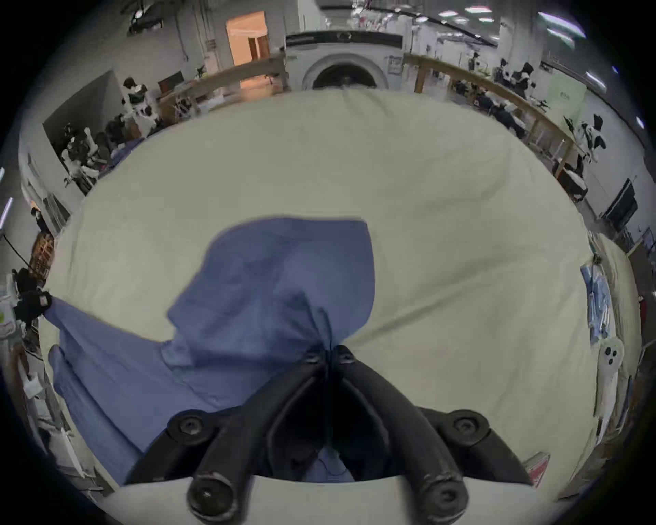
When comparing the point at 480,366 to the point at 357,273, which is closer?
the point at 480,366

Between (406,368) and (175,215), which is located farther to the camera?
(175,215)

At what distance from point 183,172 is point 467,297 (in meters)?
0.440

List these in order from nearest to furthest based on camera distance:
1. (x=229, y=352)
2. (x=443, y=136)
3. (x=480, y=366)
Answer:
(x=480, y=366) → (x=229, y=352) → (x=443, y=136)

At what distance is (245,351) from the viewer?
16.0 centimetres

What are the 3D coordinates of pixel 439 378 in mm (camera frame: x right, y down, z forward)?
(79, 83, 107)

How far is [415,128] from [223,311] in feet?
1.342

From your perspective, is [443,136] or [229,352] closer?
[229,352]

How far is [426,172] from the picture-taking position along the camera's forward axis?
0.207 m

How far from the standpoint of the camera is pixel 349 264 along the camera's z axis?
0.192 meters

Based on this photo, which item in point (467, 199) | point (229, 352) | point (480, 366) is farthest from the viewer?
point (467, 199)

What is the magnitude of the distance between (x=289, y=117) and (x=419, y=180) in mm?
306

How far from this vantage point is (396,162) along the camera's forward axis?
0.217 meters

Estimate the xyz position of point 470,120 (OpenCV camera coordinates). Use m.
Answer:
(0.396, -0.394, 0.344)

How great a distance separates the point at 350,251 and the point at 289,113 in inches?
14.29

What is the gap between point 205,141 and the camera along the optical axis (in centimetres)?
32.4

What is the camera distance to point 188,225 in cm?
19.1

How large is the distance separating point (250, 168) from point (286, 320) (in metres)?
0.202

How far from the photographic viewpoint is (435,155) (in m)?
0.230

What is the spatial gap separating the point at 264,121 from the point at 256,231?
0.942 ft

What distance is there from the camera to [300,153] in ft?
0.781

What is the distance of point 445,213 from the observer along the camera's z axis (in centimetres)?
17.4

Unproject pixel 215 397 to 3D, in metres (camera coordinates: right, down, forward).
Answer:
(-0.109, 0.130, 0.137)
